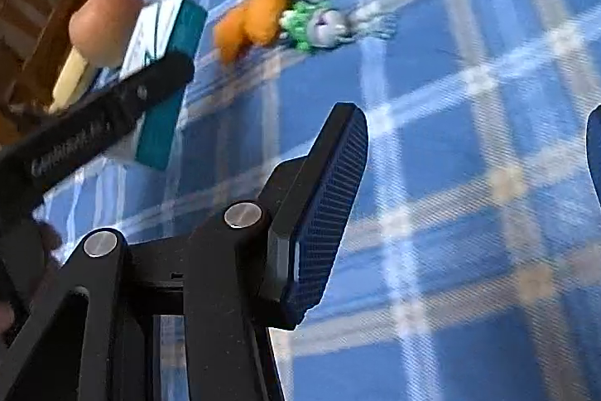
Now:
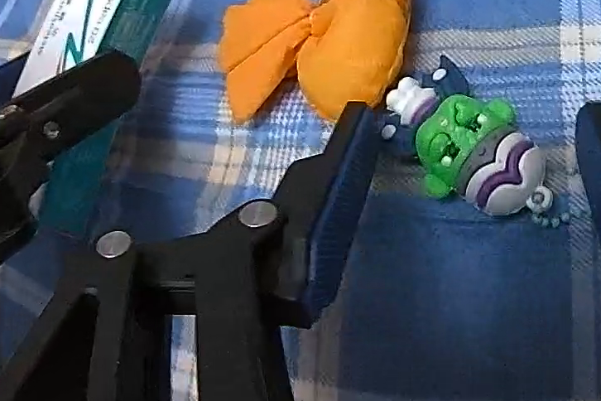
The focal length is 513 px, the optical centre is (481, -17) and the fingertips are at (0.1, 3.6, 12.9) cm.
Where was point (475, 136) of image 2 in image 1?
[309, 13]
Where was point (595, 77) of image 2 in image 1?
out of view
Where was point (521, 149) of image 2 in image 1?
[326, 11]
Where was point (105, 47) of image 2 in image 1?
[170, 47]
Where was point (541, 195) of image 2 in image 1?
[339, 28]
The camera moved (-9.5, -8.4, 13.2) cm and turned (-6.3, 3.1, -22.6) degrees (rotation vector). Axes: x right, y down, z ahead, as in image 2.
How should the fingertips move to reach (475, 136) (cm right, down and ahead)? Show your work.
Match in image 1: (309, 13)
Lens distortion: small
With the camera's turn undone = (309, 13) rotated by (6.3, -3.1, 22.6) degrees = (290, -118)
Disparity in y = -118 - 136 = -254 px
Pixels from centre = -118 - (-17) = -101 px
Depth = (focal length * move down - pixels from centre * move ahead) / disparity = (513 * (-8.4) - (-101) * 13.2) / (-254) = (-4309.2 - (-1333.2)) / (-254) = -2976 / (-254) = 11.7 cm
Right of the camera = (x - centre x) * depth / focal length = (475 - 481) * 11.7 / 513 = -0.1 cm
Down from the camera = (y - centre y) * depth / focal length = (136 - (-17)) * 11.7 / 513 = 3.5 cm
From the fingertips = (right, down, depth) - fingertips = (-0.1, 3.5, 11.7) - (0.1, 3.6, 12.9) = (-0.2, -0.1, -1.2) cm
Between the fingers? yes
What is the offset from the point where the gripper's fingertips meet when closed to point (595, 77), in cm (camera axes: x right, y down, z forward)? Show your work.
Match in image 1: out of view, so can't triangulate
Depth ~ 13.7 cm
Right of the camera = (x - centre x) * depth / focal length = (595 - 481) * 13.7 / 513 = 3.0 cm
Down from the camera = (y - centre y) * depth / focal length = (77 - (-17)) * 13.7 / 513 = 2.5 cm
From the fingertips = (right, down, depth) - fingertips = (3.0, 2.5, 13.7) - (0.1, 3.6, 12.9) = (2.9, -1.1, 0.8) cm
Between the fingers? maybe
